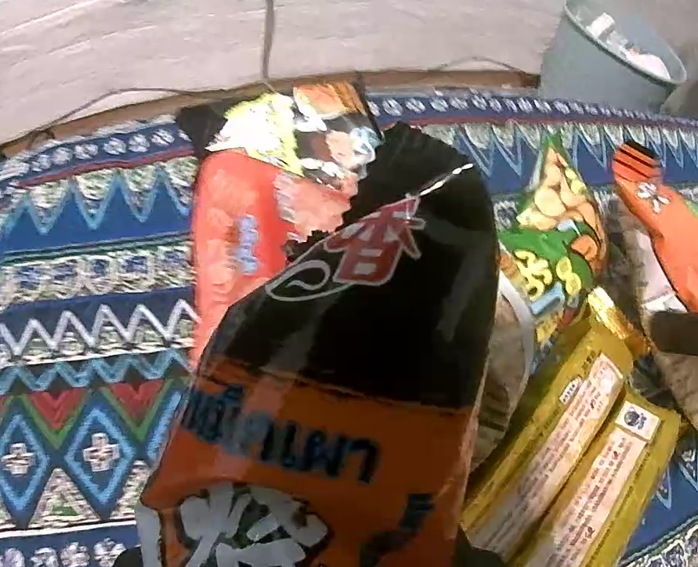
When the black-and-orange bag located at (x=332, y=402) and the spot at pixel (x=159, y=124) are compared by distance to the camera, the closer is the black-and-orange bag located at (x=332, y=402).
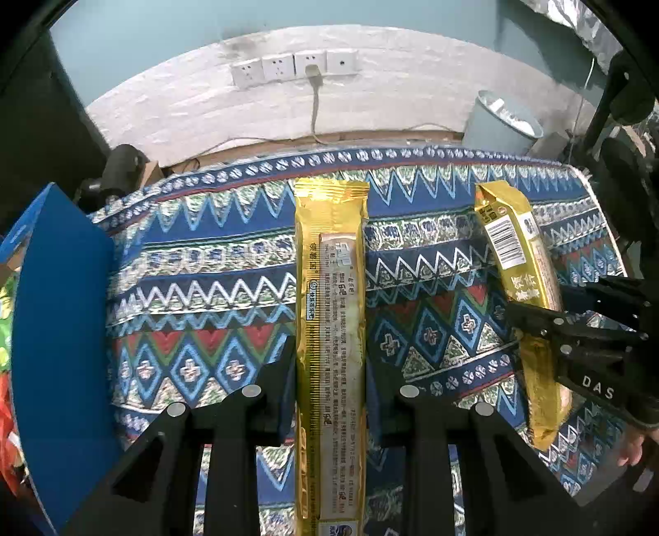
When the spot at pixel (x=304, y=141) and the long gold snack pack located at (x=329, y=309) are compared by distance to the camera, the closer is the long gold snack pack located at (x=329, y=309).
